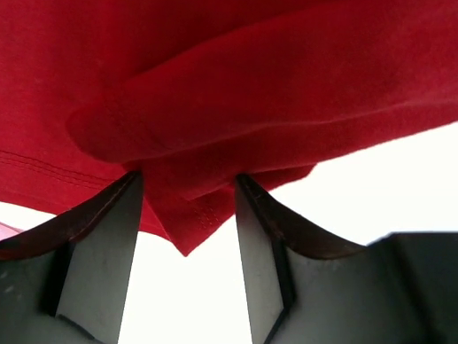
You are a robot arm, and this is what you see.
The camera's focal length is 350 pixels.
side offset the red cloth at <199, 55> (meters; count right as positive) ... 0.005
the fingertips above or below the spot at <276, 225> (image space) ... above
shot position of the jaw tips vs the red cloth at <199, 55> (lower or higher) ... lower
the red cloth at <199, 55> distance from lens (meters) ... 0.118
